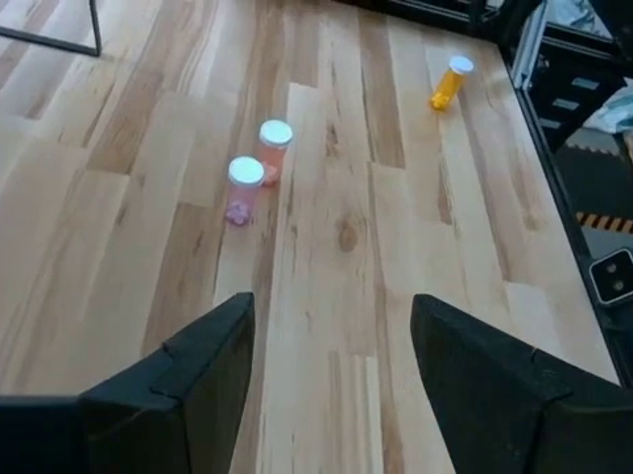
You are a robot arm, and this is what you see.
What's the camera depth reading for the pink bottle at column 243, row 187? Approximately 0.324 m.
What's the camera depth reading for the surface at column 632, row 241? Approximately 1.953 m.
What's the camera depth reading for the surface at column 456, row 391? Approximately 0.083 m.
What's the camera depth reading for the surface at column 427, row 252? Approximately 0.407 m.
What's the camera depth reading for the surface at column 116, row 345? Approximately 0.288 m.
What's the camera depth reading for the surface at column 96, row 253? Approximately 0.320 m.
